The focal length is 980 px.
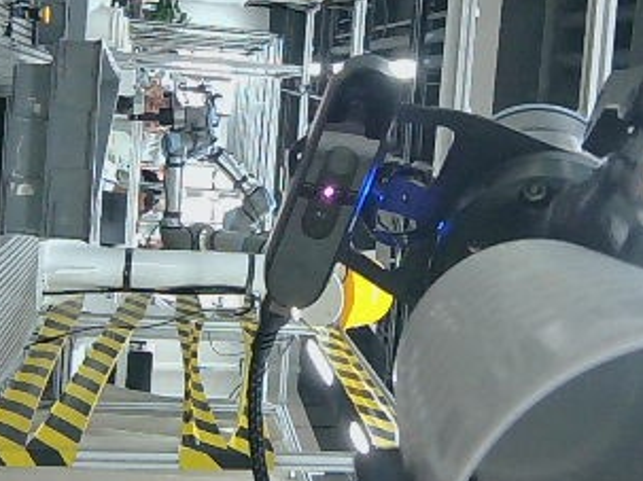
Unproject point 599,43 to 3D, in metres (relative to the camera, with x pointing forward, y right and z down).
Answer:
(1.304, 0.375, -0.266)

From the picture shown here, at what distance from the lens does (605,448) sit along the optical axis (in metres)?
0.215

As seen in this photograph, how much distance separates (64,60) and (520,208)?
1.868m

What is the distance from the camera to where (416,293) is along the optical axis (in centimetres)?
32.2

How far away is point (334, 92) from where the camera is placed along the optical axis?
12.43 inches

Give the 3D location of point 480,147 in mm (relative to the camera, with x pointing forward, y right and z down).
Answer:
(310, 51, -30)

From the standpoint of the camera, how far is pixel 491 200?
28.6 cm

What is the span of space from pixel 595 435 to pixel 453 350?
0.072 m

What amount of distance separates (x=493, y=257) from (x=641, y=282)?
43mm

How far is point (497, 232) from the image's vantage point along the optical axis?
0.288 metres

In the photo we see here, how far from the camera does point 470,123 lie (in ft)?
1.036

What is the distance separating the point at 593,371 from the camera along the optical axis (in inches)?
8.48

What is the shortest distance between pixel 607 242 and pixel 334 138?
4.93 inches

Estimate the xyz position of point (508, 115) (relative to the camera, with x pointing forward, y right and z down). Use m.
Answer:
(0.412, 0.079, -0.053)

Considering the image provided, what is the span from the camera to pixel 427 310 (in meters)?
0.196

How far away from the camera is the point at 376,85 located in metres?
0.312
